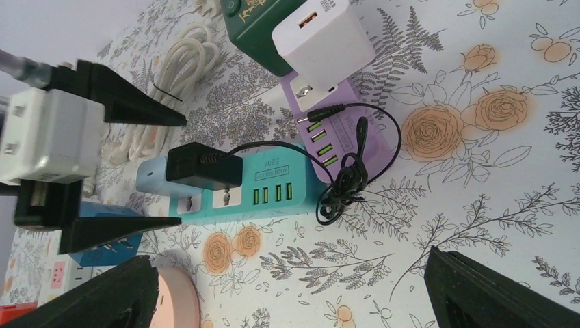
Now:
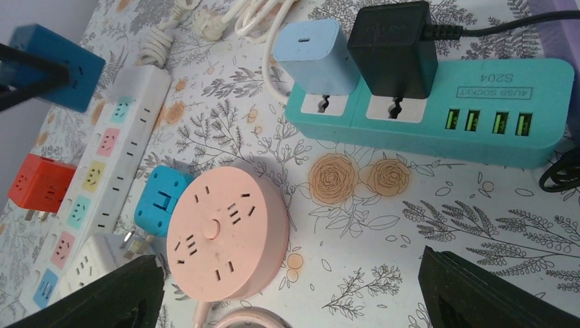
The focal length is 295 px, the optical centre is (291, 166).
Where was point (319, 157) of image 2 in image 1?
[206, 238]
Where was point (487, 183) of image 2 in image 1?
[300, 228]
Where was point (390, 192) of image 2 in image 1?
[251, 252]
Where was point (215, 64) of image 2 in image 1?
[129, 181]
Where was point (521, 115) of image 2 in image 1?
[288, 184]
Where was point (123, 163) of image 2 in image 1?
hidden
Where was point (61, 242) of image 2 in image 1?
out of view
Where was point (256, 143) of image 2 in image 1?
[167, 239]
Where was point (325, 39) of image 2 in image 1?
[160, 172]
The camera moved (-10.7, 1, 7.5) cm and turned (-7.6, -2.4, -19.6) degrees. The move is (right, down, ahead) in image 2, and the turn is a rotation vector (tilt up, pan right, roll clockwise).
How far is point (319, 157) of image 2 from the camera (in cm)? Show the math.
Same point in image 1: (206, 238)
Lens distortion: small
Without the rotation = (206, 238) rotated by (7.6, 2.4, 19.6) degrees = (208, 168)
Disparity in x = 208 - 319 = -111 px
Pixels from centre = 208 - 291 = -83 px
Depth = (focal length * move right - pixels from centre * move ahead) / disparity = (295 * (-10.7) - (-83) * 7.5) / (-111) = (-3156.5 - (-622.5)) / (-111) = -2534 / (-111) = 22.8 cm
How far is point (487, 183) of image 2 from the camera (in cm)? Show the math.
Same point in image 1: (300, 228)
Lens distortion: small
Without the rotation = (300, 228) rotated by (7.6, 2.4, 19.6) degrees = (297, 190)
Disparity in x = 297 - 487 = -190 px
Pixels from centre = 297 - 291 = 6 px
Depth = (focal length * move right - pixels from centre * move ahead) / disparity = (295 * (-10.7) - 6 * 7.5) / (-190) = (-3156.5 - 45) / (-190) = -3201.5 / (-190) = 16.9 cm
